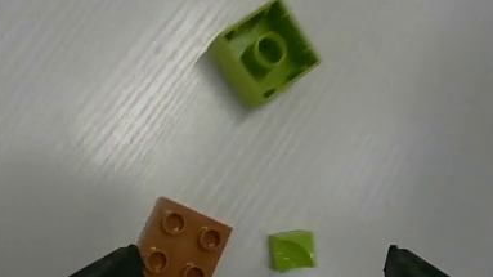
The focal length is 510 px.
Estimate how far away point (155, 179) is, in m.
0.20
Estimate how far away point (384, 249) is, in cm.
24.6
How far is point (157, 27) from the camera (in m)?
0.20
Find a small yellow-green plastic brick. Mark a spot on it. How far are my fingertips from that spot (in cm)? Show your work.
Where the fingertips would meet: pixel (261, 259), depth ~ 14.9 cm
Small yellow-green plastic brick: pixel (263, 53), depth ~ 21.0 cm
Forward = object depth - fingertip depth = 21.0 - 14.9 = 6.1 cm
Right of the fingertips ~ -0.2 cm
Down from the fingertips ~ -7.8 cm
Distance = sqrt(forward**2 + right**2 + down**2) = sqrt(6.1**2 + (-0.2)**2 + (-7.8)**2) = 9.9 cm
